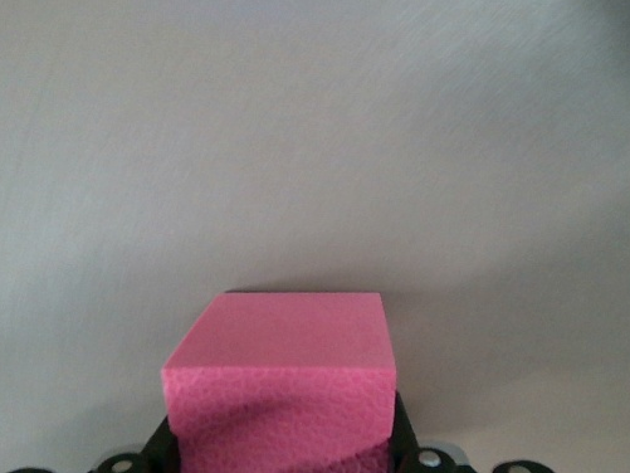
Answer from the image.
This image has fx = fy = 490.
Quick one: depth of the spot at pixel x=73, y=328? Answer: 18.8 centimetres
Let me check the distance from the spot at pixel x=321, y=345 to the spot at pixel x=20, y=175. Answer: 13.1 centimetres
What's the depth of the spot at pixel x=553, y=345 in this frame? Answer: 17.5 centimetres
